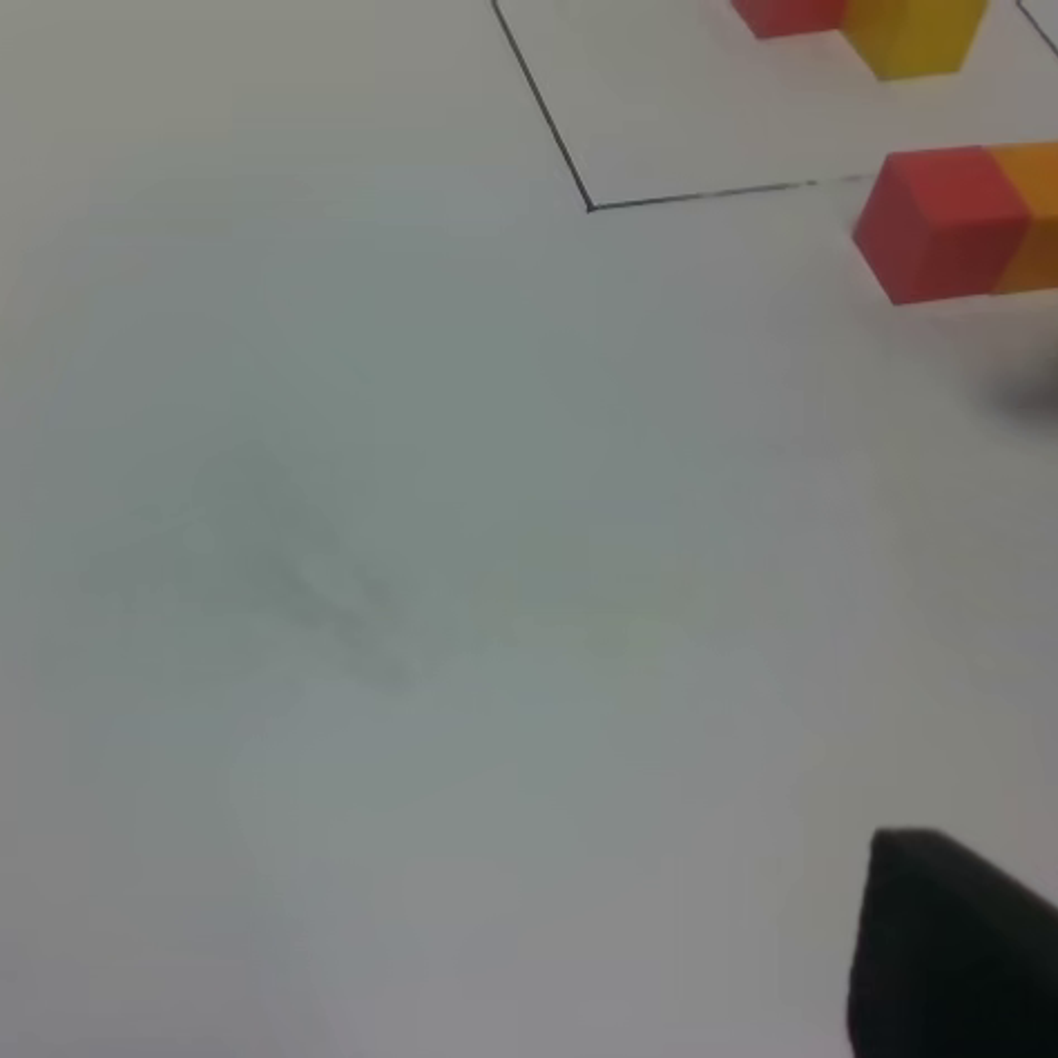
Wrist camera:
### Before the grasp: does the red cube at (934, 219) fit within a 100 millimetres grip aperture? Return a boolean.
True

